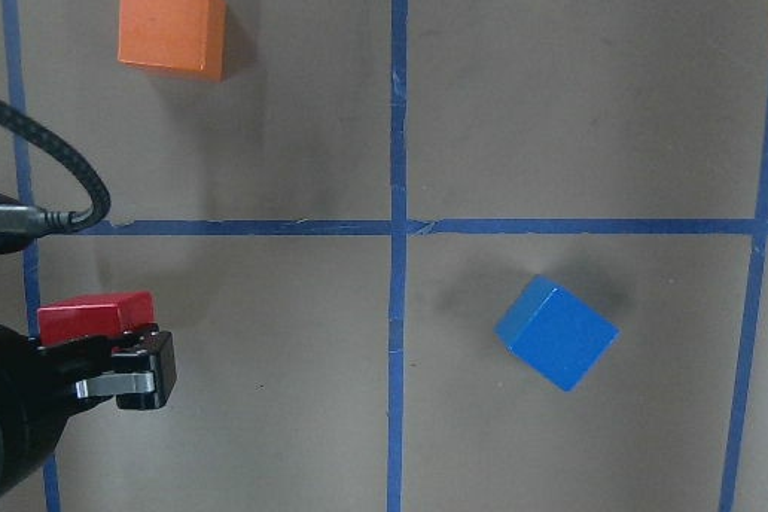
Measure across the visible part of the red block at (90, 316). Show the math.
Physical size ≈ 6.4 cm
Edge pixels: (39, 323), (152, 309)
Size in pixels = √((152 − 39)² + (323 − 309)²) = 114 px
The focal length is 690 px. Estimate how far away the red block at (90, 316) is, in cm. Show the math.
Distance = focal length × physical size ÷ size in pixels = 690 × 6.4 ÷ 114 = 38.7 cm
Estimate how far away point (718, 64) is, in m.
0.43
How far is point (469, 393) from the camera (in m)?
0.48
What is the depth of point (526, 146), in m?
0.44
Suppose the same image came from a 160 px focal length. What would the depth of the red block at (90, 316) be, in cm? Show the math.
Distance = focal length × physical size ÷ size in pixels = 160 × 6.4 ÷ 114 = 9.0 cm
